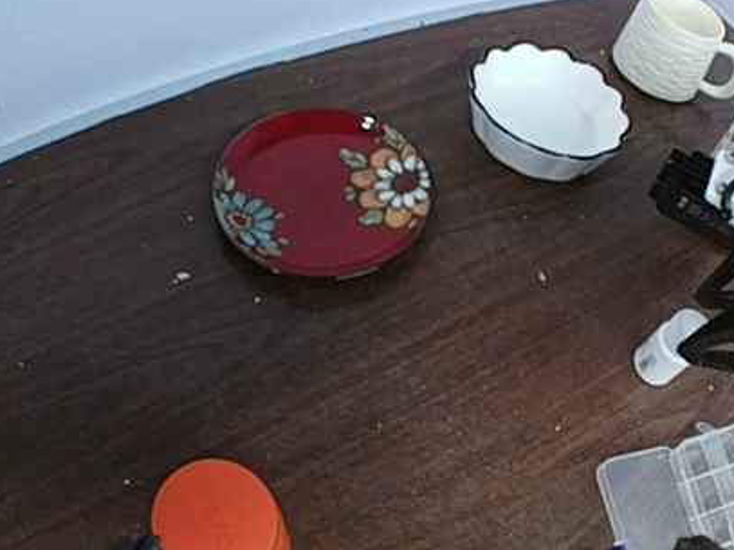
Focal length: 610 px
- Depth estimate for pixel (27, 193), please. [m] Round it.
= 0.43
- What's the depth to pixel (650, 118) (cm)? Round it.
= 54
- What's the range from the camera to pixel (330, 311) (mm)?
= 398
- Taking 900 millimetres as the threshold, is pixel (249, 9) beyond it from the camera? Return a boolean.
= false
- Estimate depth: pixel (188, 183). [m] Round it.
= 0.44
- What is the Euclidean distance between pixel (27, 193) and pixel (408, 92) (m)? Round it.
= 0.33
